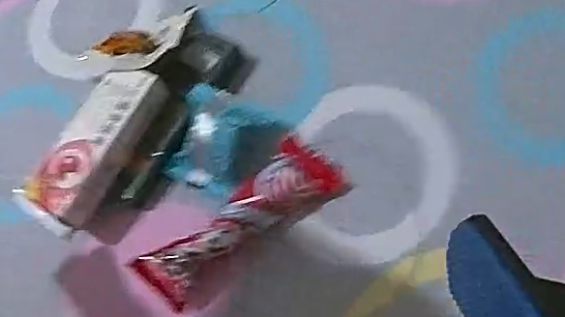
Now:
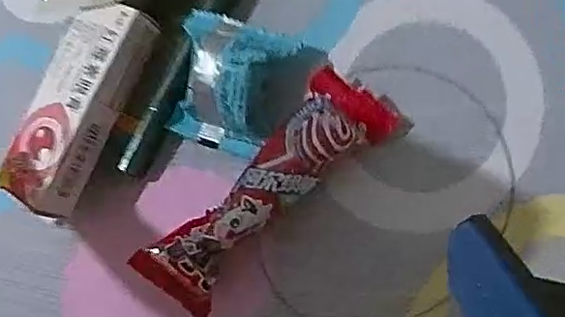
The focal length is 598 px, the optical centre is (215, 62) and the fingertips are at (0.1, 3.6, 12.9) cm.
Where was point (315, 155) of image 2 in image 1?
[280, 198]
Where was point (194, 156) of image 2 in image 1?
[182, 194]
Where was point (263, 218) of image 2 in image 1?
[235, 242]
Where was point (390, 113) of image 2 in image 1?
[336, 175]
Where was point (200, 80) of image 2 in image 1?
[196, 136]
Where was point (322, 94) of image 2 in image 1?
[289, 155]
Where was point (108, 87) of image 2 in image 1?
[127, 132]
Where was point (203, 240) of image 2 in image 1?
[189, 252]
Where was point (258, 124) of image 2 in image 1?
[237, 173]
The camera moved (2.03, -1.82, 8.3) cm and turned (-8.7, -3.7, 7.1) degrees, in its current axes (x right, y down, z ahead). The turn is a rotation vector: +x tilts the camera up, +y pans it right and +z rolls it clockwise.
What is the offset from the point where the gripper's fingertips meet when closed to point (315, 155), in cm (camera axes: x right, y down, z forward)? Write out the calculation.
Match in image 1: (280, 198)
Lens distortion: small
Corrected for the turn = (280, 198) rotated by (8.7, 3.7, -7.1) degrees = (328, 95)
Disparity in y = 95 − 155 = -60 px
Pixels from centre = 95 − 62 = 33 px
Depth = (focal length × move down − pixels from centre × move ahead) ÷ disparity = (598 × (-1.82) − 33 × 8.3) ÷ (-60) = (-1088.36 − 273.9) ÷ (-60) = -1362.26 ÷ (-60) = 22.7 cm
Right of the camera = (x − centre x) × depth ÷ focal length = (315 − 215) × 22.7 ÷ 598 = 3.8 cm
Down from the camera = (y − centre y) × depth ÷ focal length = (155 − 62) × 22.7 ÷ 598 = 3.5 cm
From the fingertips = (right, down, depth) − fingertips = (3.8, 3.5, 22.7) − (0.1, 3.6, 12.9) = (3.7, -0.1, 9.8) cm
Is that point where the fingertips would close? no
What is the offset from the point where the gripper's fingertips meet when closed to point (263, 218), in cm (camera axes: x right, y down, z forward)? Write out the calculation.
Match in image 1: (235, 242)
Lens distortion: small
Corrected for the turn = (235, 242) rotated by (8.7, 3.7, -7.1) degrees = (289, 141)
Disparity in y = 141 − 218 = -77 px
Pixels from centre = 141 − 62 = 79 px
Depth = (focal length × move down − pixels from centre × move ahead) ÷ disparity = (598 × (-1.82) − 79 × 8.3) ÷ (-77) = (-1088.36 − 655.7) ÷ (-77) = -1744.06 ÷ (-77) = 22.7 cm
Right of the camera ≈ 1.9 cm
Down from the camera ≈ 6.1 cm
From the fingertips = (right, down, depth) − fingertips = (1.9, 6.1, 22.7) − (0.1, 3.6, 12.9) = (1.8, 2.5, 9.8) cm
Is that point where the fingertips would close? no
